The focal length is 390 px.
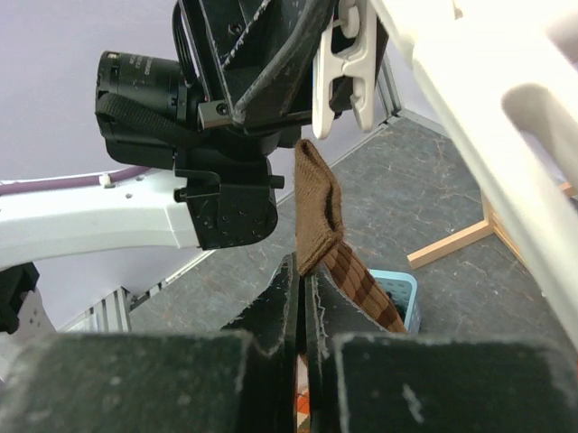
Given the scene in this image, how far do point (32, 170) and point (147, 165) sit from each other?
50.8 centimetres

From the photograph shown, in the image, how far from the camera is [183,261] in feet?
2.906

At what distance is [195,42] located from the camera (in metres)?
0.182

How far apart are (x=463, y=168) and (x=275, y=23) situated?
0.610 metres

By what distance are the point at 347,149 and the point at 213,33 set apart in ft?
2.296

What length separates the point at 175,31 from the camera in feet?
0.687

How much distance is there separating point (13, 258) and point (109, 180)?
0.095 m

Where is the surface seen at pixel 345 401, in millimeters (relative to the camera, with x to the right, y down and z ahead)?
(5, 15, 31)

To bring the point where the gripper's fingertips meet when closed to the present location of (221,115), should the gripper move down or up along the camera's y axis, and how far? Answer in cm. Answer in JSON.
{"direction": "up", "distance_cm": 6.2}

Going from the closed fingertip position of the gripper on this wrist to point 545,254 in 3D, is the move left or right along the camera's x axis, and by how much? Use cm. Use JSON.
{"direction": "right", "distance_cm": 3.4}

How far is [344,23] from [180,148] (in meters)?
0.170

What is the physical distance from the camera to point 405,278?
1.561 feet

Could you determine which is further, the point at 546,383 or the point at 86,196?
the point at 86,196

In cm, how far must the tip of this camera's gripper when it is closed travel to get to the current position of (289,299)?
5.2

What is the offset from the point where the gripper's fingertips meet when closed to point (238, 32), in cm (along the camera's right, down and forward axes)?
(-2.6, -9.3, 1.2)

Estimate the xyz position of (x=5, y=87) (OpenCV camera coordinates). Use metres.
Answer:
(-0.418, -0.190, 0.594)

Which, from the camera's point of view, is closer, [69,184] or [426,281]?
[69,184]

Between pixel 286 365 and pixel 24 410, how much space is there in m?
0.027

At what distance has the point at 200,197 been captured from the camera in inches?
11.10

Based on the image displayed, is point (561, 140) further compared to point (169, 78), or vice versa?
point (169, 78)

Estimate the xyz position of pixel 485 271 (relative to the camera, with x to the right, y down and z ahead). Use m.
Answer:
(0.271, 0.077, 0.524)

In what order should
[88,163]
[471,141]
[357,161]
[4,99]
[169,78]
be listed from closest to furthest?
1. [471,141]
2. [169,78]
3. [4,99]
4. [88,163]
5. [357,161]

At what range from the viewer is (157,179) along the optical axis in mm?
296

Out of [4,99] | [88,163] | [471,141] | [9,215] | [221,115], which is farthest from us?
[88,163]

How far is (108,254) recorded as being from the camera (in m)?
0.806

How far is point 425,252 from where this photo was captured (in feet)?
1.836

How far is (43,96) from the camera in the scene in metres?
0.619
